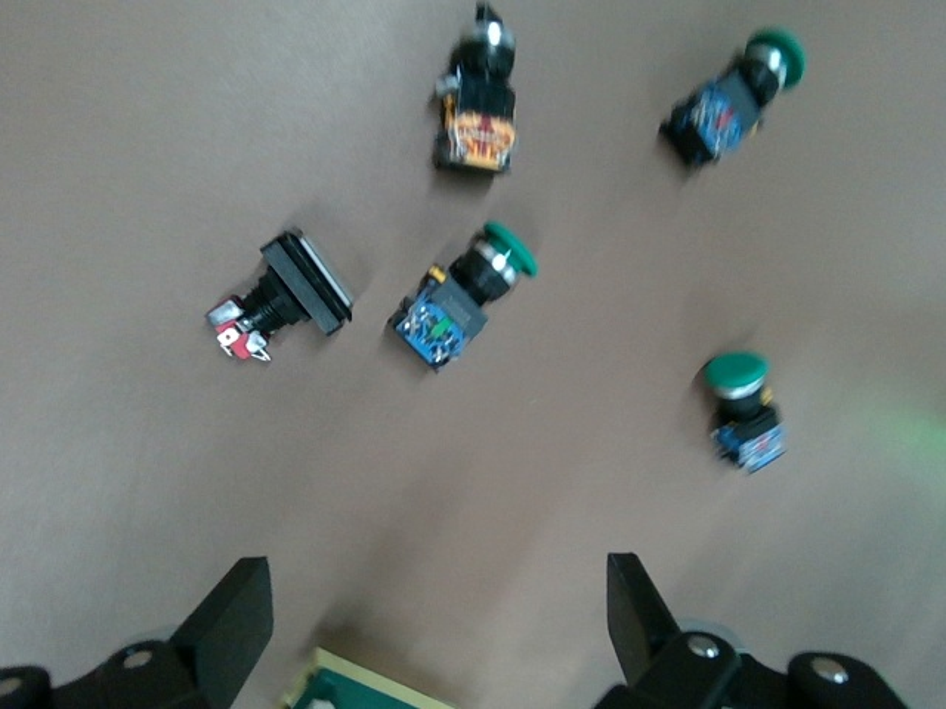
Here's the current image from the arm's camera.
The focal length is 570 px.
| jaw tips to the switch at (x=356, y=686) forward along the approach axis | 15.0 cm |
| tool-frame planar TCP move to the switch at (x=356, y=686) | Left: 5.7 cm, down: 15.0 cm |
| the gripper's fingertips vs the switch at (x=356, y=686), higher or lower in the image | Higher |
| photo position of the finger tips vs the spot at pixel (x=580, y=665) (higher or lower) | Higher |
